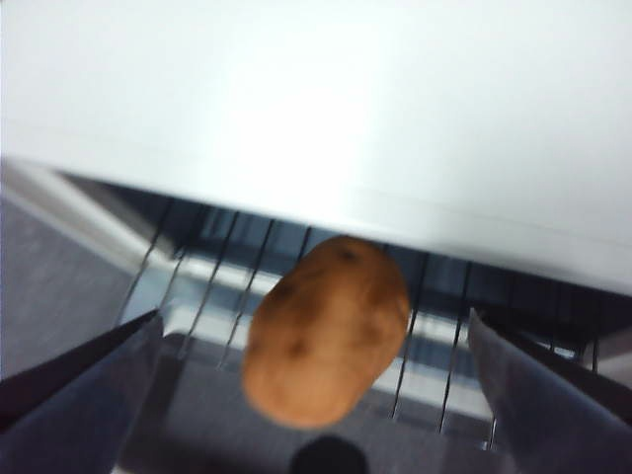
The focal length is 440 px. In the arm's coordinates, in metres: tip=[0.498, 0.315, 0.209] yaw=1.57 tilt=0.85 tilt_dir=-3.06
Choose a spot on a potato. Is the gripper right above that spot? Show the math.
Potato: at (328, 329)
Going straight down, the gripper lands at: (333, 354)
Error right in the image ~ -0.002 m
Error up in the image ~ 0.009 m
Image right, in the arm's axes = (cos(yaw), sin(yaw)) = (cos(1.57), sin(1.57)) = (0.001, 1.000)
Image up, in the arm's axes = (-sin(yaw), cos(yaw)) = (-1.000, 0.001)
Move = error right * image right + error up * image up = -0.002 * (0.001, 1.000) + 0.009 * (-1.000, 0.001) = (-0.009, -0.002) m
New position = tip + move = (0.498, 0.315) + (-0.009, -0.002) = (0.489, 0.313) m
Length of the move = sqrt((-0.009)**2 + (-0.002)**2) = 0.009 m
Lined up (within 0.02 m)? 0.009 < 0.02, so yes
